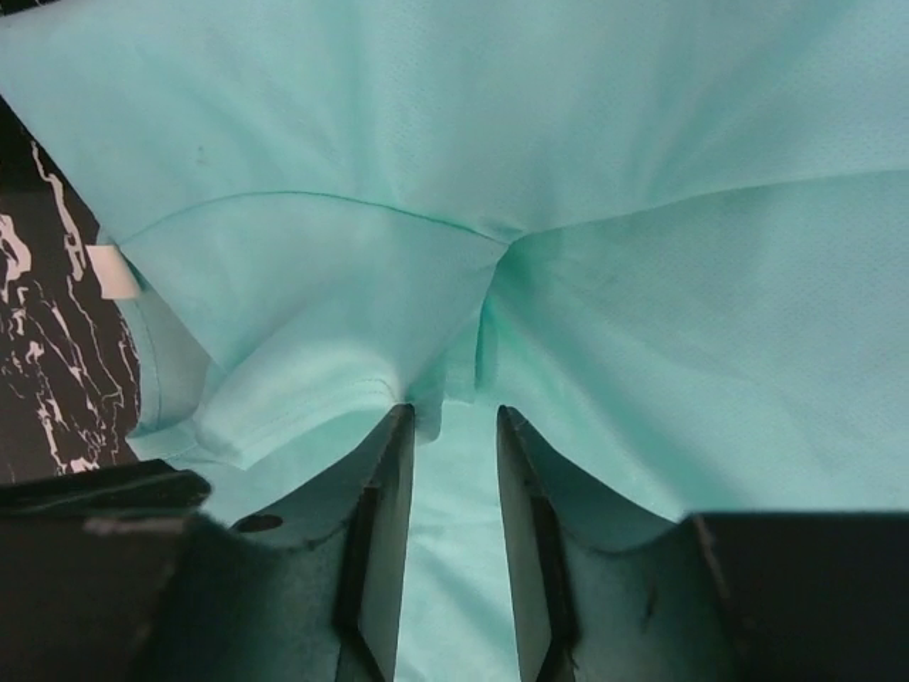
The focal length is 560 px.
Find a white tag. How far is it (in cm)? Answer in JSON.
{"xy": [118, 283], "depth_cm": 24.8}
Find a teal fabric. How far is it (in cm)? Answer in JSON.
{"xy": [614, 219], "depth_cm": 16.8}
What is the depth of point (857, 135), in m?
0.14
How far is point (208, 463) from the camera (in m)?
0.27
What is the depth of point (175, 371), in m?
0.27
